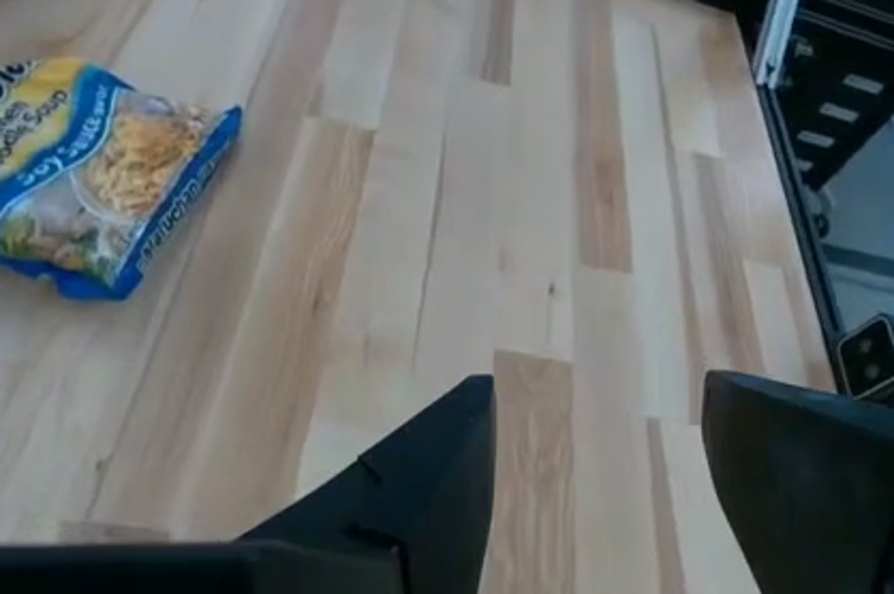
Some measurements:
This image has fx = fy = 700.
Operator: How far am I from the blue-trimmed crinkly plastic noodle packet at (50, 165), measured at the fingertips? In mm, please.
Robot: Estimated at 323 mm.
